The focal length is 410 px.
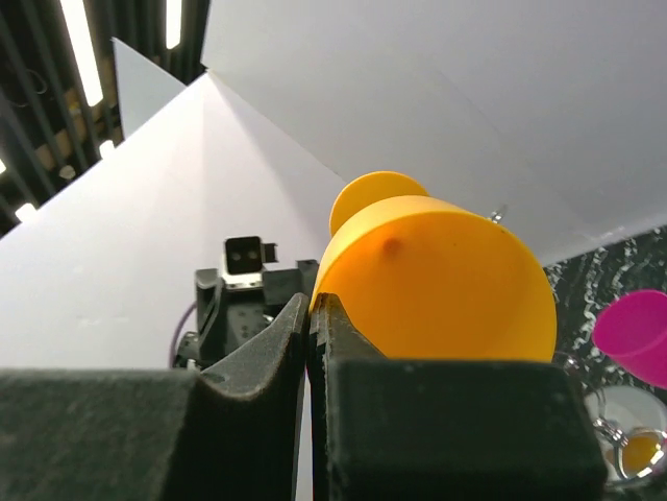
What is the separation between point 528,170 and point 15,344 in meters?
1.038

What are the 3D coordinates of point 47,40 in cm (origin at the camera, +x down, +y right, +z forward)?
(-107.3, -143.9, 203.4)

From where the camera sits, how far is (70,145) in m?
2.737

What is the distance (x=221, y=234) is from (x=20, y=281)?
0.397 m

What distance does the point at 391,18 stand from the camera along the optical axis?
0.734m

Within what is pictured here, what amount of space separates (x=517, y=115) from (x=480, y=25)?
0.172 metres

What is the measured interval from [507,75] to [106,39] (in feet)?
8.188

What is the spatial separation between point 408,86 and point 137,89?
0.855 meters

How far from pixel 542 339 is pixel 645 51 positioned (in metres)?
0.635

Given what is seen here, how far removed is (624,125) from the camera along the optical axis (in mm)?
655

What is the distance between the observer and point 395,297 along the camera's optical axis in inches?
7.48

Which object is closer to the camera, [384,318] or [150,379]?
[150,379]

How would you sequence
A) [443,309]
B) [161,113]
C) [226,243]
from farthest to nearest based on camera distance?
[161,113] → [226,243] → [443,309]

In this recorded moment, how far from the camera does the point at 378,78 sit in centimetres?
84.3

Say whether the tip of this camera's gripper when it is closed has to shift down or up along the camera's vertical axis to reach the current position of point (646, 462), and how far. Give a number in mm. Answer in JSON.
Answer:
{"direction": "down", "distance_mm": 219}

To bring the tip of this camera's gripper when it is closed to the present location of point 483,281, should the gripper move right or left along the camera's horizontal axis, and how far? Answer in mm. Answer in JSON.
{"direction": "right", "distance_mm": 71}

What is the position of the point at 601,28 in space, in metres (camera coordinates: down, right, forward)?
(-0.323, 0.383, 0.581)

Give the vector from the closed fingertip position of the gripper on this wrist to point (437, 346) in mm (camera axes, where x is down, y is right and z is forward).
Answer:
(23, 53, 31)

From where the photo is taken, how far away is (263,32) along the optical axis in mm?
907

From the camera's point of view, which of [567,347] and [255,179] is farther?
[255,179]

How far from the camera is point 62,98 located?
91.87 inches

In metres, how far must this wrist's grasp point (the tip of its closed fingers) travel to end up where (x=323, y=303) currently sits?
0.021

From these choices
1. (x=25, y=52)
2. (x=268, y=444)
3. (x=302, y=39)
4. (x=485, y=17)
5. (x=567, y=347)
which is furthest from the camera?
(x=25, y=52)

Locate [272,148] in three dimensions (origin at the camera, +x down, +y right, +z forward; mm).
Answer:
(-275, -161, 1067)

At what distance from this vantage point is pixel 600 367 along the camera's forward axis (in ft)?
2.032

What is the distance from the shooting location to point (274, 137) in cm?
108.0

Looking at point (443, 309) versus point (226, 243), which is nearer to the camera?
point (443, 309)
